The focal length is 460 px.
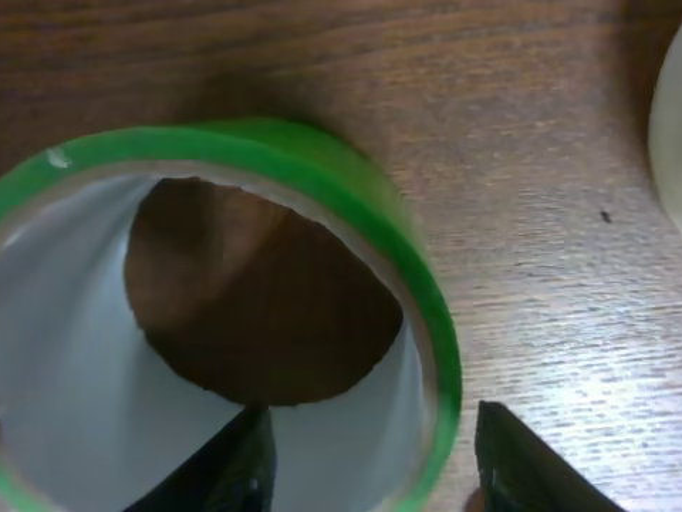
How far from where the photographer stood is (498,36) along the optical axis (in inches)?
4.07

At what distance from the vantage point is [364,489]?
90 millimetres

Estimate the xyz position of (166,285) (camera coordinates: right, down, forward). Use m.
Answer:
(-0.047, 0.008, 0.128)

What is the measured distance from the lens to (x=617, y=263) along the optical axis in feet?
0.387

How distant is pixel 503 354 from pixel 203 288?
8.6 cm

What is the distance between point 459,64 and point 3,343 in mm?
108

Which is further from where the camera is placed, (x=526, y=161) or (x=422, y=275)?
(x=526, y=161)

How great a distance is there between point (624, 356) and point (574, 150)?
0.205 feet

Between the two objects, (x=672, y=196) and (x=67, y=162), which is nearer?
(x=67, y=162)

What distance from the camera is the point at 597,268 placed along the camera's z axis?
0.119 meters

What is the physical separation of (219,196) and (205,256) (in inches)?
0.67

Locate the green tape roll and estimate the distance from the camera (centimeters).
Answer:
(41, 384), 9.5 centimeters

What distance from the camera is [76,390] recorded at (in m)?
0.103

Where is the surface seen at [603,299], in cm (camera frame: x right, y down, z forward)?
(7.2, 1.2, 12.2)

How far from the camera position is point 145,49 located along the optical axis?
0.362 ft

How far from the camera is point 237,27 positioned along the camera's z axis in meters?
0.107

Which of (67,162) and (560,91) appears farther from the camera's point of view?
(560,91)

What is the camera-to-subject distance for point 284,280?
4.95 inches
